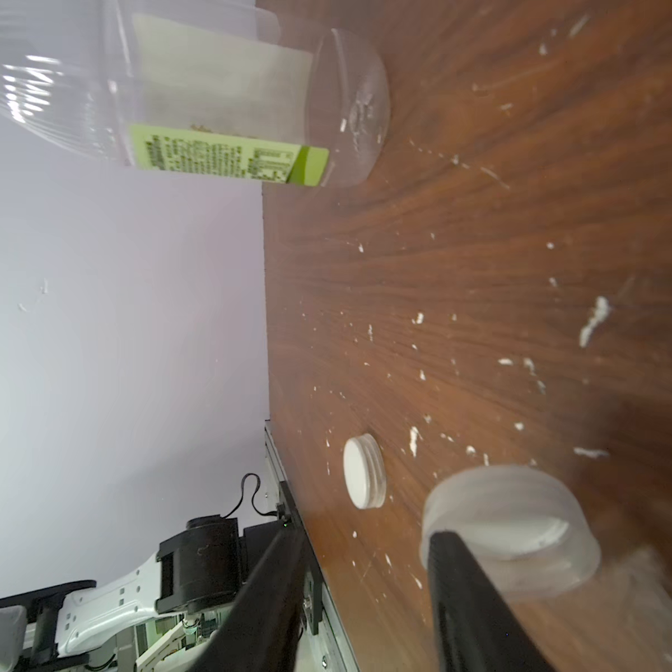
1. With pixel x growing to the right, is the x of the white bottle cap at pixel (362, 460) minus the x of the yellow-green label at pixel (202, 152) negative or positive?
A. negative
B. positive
B
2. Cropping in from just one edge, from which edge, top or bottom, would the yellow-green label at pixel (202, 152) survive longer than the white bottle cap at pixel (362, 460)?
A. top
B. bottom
B
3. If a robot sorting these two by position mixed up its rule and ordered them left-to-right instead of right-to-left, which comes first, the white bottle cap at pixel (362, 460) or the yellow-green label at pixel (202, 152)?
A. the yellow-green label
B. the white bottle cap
A
